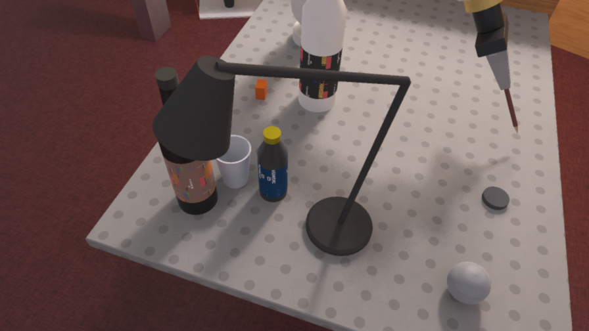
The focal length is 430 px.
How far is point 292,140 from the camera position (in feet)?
3.051

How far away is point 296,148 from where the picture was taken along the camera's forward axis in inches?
36.04

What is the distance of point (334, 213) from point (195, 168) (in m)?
0.267

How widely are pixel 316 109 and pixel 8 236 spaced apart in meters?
1.527

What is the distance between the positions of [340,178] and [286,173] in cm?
13.4

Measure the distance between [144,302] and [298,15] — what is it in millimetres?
1186

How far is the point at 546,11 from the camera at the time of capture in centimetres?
128.2

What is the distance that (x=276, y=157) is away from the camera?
73.3cm

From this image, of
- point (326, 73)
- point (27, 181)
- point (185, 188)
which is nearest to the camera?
point (326, 73)

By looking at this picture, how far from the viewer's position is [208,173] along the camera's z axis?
74.1cm

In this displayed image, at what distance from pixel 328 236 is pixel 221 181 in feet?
0.801

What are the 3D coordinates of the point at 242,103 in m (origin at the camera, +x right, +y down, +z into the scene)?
(-0.121, -0.145, 1.002)

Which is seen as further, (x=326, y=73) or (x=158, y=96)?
(x=158, y=96)

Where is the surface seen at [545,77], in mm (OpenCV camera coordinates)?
(640, -223, 1090)

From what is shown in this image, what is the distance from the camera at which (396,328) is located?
2.224ft

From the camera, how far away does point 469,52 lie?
115.2cm

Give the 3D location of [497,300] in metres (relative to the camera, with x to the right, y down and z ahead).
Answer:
(0.338, 0.225, 0.712)

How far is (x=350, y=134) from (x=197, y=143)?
1.799ft

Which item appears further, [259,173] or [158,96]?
[158,96]

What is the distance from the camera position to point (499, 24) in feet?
2.581

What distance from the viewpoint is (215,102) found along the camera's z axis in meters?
0.431

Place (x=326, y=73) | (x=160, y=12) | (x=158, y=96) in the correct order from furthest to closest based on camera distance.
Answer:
1. (x=160, y=12)
2. (x=158, y=96)
3. (x=326, y=73)
